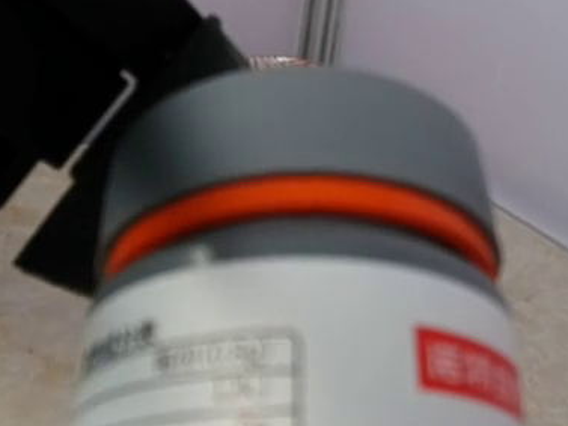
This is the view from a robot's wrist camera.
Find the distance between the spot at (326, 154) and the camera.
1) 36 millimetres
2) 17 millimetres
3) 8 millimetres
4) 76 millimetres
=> 4) 76 millimetres
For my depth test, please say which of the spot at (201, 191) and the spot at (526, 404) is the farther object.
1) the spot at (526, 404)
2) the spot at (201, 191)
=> 1) the spot at (526, 404)
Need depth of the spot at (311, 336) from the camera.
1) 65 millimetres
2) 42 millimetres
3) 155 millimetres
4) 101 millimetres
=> 1) 65 millimetres
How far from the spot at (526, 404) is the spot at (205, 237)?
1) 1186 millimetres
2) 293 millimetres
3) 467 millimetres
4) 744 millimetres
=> 3) 467 millimetres
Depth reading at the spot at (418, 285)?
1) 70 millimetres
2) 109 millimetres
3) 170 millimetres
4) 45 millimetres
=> 1) 70 millimetres
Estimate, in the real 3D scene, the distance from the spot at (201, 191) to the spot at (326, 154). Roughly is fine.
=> 13 millimetres.
